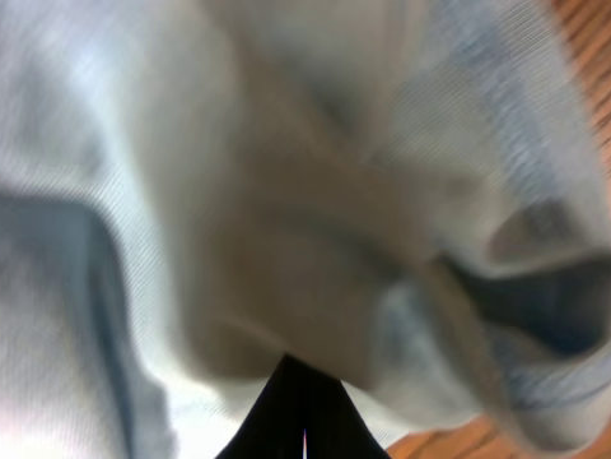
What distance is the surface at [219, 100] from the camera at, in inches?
2.8 in
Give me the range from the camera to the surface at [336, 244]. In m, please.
0.083 m
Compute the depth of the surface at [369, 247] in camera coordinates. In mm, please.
84 mm
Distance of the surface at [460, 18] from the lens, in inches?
2.7 in
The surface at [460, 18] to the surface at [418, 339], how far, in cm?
6.2 cm
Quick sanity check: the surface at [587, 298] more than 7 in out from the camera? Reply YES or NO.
NO
